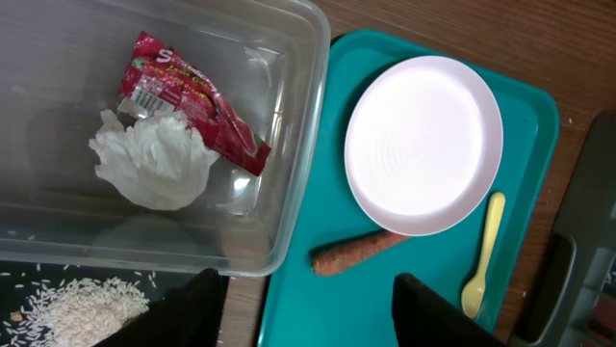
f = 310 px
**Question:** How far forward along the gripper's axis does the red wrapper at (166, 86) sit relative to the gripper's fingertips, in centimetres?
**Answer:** 19.4 centimetres.

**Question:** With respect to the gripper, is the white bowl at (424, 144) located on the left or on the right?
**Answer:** Right.

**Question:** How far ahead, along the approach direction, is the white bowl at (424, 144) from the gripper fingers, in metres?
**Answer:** 0.253 metres.

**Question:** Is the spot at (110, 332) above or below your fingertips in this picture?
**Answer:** Below.

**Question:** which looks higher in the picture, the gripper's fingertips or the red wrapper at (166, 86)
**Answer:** The red wrapper at (166, 86).

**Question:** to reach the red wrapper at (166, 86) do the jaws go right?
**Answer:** Nope.

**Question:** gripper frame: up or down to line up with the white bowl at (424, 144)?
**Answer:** Down.

